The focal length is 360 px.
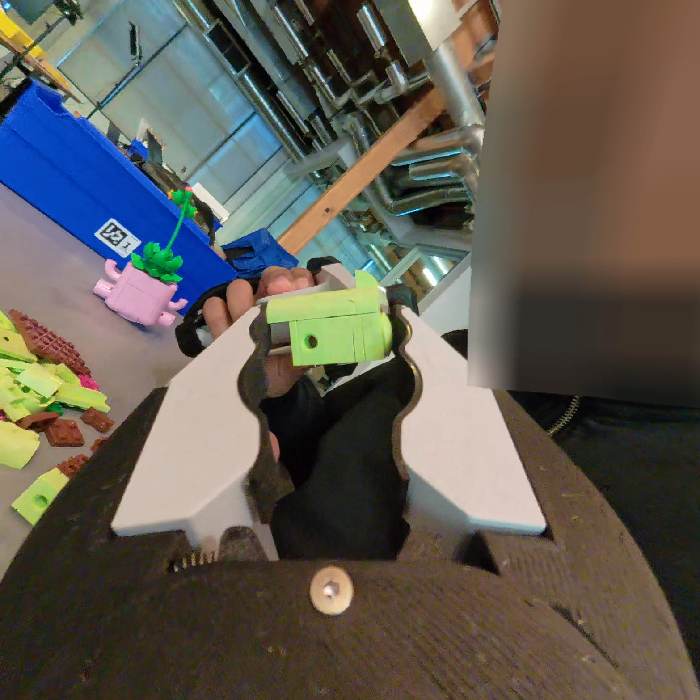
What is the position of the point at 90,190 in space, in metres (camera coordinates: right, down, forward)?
(-0.295, -0.181, 0.393)

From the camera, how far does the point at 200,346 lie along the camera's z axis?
0.262 m

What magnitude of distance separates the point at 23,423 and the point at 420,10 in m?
2.977

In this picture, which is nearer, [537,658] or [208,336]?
[537,658]

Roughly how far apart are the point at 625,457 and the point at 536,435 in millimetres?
182

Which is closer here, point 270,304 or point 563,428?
point 270,304

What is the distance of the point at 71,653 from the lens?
1.74 inches

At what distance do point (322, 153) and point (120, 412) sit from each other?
5.349 m

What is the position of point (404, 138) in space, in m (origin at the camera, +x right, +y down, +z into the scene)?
(0.440, -1.741, 2.947)

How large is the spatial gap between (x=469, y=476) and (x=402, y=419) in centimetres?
1.9

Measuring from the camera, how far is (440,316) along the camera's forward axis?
314.4 centimetres

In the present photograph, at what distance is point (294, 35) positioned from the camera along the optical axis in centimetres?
371.8

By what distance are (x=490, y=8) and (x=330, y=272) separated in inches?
142.98

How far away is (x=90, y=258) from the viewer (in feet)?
1.322

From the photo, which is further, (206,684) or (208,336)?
(208,336)

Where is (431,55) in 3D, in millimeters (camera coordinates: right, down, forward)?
(530, -1943, 2366)

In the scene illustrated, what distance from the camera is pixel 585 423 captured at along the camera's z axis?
240 mm

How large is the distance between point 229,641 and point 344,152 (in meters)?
4.795

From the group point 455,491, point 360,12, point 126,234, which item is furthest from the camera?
point 360,12

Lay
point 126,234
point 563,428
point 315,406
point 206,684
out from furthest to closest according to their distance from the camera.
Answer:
point 126,234, point 315,406, point 563,428, point 206,684

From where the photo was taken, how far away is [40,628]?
4.8 cm

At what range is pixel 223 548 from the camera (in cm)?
6.4

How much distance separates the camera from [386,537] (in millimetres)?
251
